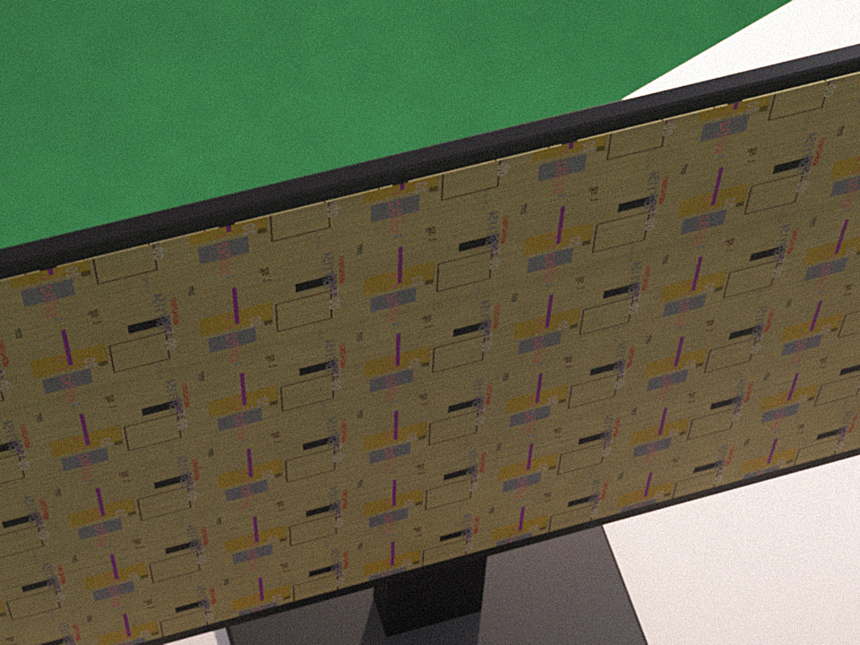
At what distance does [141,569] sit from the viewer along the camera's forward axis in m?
1.106

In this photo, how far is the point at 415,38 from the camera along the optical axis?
2.558 meters

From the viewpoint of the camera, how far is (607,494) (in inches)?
47.08

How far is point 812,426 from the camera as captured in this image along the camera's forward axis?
3.940 ft

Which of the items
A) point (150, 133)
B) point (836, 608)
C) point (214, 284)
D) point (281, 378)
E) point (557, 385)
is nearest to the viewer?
point (214, 284)

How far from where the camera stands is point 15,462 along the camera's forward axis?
98.5cm

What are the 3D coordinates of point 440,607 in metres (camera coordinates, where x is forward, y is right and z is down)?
(1.281, 0.006, 0.155)

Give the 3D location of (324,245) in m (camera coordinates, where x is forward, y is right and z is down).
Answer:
(0.914, -0.041, -0.030)

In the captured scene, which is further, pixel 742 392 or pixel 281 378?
pixel 742 392

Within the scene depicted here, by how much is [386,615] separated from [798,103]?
17.71 inches

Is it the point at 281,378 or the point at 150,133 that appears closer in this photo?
the point at 281,378

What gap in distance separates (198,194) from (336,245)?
154.7 cm

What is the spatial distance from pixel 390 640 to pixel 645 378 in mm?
275

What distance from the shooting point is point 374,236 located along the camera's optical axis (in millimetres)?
919

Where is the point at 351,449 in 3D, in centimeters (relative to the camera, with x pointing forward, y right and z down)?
(106.7, -3.6, 5.7)

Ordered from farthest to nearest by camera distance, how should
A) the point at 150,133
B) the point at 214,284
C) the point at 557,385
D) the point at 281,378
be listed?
the point at 150,133
the point at 557,385
the point at 281,378
the point at 214,284

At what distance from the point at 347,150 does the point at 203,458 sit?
146.8cm

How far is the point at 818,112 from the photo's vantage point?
94.1cm

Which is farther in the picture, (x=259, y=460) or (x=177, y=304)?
(x=259, y=460)

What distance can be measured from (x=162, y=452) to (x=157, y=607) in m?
0.156

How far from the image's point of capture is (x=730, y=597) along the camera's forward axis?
132.2 cm

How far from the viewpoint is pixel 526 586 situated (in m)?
1.311

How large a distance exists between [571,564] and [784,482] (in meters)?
0.138
